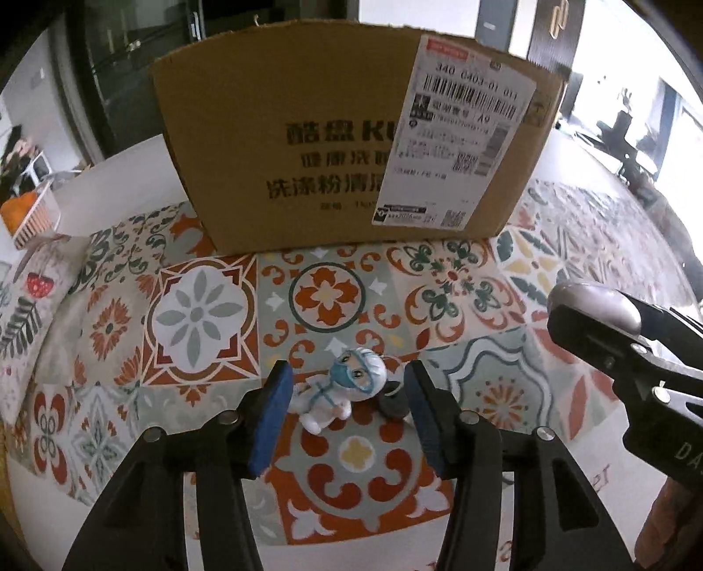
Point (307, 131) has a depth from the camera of 0.115 m.
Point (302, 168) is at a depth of 0.134 m.
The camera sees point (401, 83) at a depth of 0.096 m.
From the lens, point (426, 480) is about 0.117 m away.
